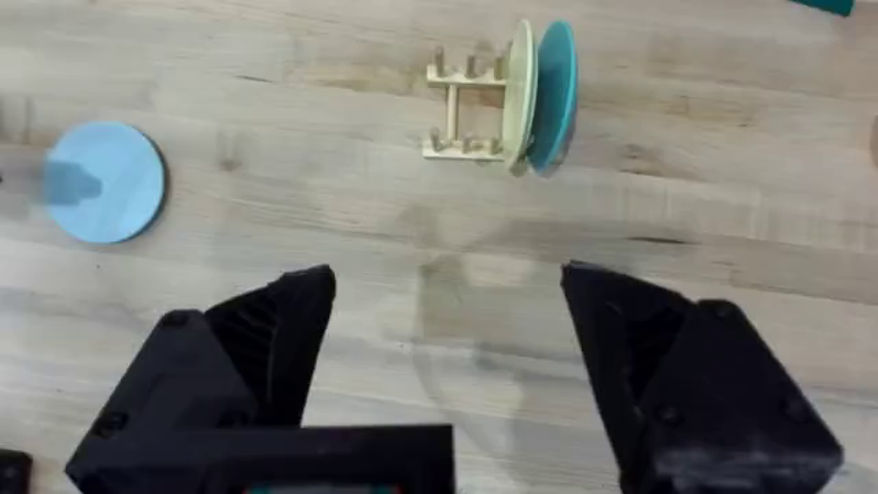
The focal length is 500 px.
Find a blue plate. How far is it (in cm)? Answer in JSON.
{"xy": [104, 181], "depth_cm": 47.1}
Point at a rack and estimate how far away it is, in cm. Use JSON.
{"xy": [465, 107], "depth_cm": 46.5}
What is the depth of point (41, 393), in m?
0.473
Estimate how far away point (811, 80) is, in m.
0.455
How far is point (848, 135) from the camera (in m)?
0.453
